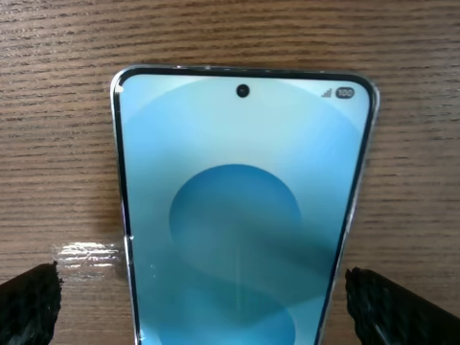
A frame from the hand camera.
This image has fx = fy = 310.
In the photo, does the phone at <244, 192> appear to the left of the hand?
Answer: No.
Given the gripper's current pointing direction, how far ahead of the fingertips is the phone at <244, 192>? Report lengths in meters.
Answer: Looking down the gripper's axis, the fingertips are behind the phone at <244, 192> by 0.014 m.
